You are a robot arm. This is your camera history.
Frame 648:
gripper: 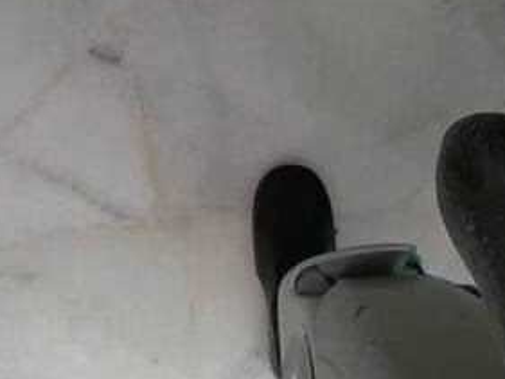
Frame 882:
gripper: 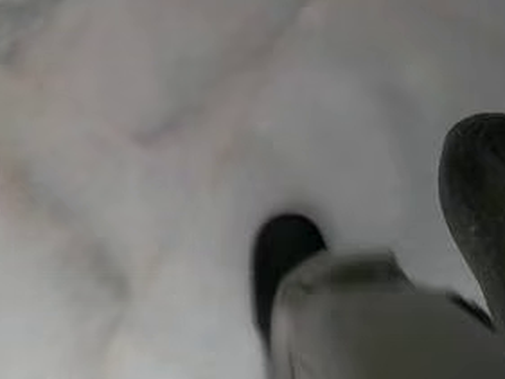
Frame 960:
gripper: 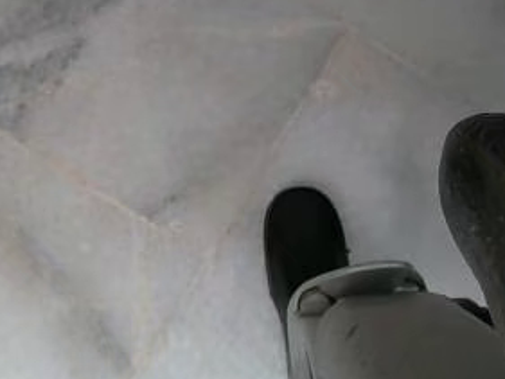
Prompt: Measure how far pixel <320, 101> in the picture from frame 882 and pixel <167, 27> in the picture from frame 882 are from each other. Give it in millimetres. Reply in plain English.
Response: Looks like 156 millimetres.

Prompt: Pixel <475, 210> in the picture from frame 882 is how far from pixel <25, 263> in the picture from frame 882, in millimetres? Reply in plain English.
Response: It's about 629 millimetres.

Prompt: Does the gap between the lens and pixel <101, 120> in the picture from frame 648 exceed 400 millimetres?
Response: yep

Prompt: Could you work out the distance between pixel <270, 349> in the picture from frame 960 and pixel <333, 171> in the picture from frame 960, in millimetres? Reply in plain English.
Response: That's roughly 168 millimetres.

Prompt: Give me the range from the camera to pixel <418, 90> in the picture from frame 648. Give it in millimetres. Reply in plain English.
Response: 684 millimetres or so.

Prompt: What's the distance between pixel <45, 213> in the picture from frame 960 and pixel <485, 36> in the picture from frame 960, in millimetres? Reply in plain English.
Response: Straight line: 433 millimetres.

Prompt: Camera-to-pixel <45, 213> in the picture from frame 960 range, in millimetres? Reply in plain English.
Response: Approximately 676 millimetres.

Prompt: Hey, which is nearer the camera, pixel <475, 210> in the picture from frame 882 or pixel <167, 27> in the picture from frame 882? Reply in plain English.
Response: Pixel <475, 210> in the picture from frame 882 sits closer.

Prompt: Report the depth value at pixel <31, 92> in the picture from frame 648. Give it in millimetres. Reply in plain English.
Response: I'd estimate 671 millimetres.

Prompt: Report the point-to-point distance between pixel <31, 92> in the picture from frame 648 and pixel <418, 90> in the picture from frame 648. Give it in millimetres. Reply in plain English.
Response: Estimated: 361 millimetres.

